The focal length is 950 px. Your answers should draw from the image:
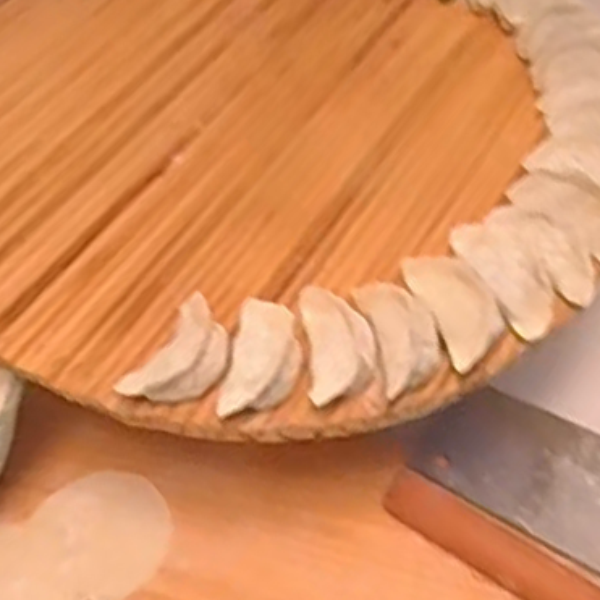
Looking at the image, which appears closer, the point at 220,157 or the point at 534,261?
the point at 534,261

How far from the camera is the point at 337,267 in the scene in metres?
0.516

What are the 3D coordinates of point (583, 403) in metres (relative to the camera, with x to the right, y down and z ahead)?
(0.185, 0.068, 0.625)

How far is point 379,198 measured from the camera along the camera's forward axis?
0.548 metres

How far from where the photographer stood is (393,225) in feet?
1.753

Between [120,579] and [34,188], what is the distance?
0.229 m

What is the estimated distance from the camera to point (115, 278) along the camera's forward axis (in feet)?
1.695

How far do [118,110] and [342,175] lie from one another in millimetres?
154

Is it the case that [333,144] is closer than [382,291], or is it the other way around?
[382,291]

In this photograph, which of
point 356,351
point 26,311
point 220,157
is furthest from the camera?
point 220,157

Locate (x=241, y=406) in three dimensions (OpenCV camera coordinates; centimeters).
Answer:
(-2.7, 4.9, 44.1)

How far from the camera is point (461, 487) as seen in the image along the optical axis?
554 mm

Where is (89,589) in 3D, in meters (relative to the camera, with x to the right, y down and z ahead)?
(-0.115, 0.158, 0.531)

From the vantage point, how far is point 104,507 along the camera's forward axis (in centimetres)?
56.2

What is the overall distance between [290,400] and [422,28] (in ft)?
1.052

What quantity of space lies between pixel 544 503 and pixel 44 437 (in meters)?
0.301

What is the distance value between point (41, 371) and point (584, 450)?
1.074 ft

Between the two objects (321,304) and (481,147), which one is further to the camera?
(481,147)

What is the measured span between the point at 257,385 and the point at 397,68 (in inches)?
11.13

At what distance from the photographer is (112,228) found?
54.0cm

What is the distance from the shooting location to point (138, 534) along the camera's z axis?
0.552 meters

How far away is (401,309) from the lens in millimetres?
466

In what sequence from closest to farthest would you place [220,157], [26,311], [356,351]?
1. [356,351]
2. [26,311]
3. [220,157]
